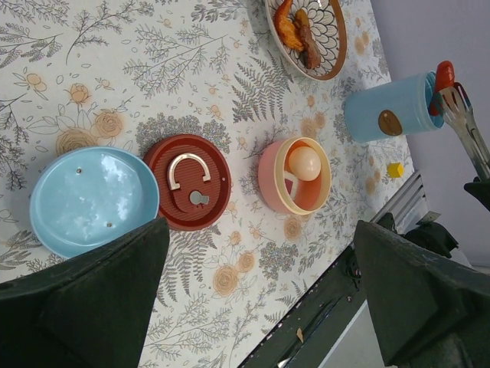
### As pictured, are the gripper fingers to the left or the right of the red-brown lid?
right

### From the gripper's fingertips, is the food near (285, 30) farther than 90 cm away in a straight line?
no

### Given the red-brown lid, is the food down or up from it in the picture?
up

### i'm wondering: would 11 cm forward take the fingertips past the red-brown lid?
no

